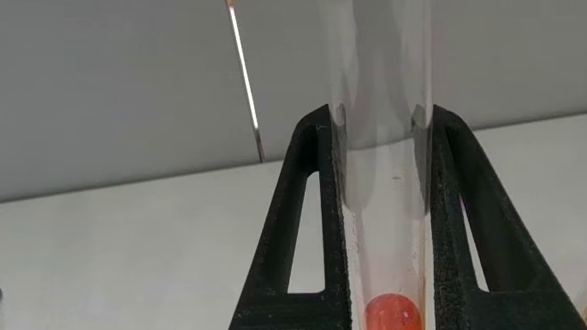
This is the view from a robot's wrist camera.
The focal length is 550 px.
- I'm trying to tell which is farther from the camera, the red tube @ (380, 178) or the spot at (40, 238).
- The spot at (40, 238)
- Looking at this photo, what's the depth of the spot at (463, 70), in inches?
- 14.0 inches
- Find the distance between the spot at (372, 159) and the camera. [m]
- 0.112 meters
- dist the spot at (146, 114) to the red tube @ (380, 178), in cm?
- 27.5 centimeters
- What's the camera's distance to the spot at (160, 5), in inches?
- 11.8 inches
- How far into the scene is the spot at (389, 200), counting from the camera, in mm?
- 118 millimeters
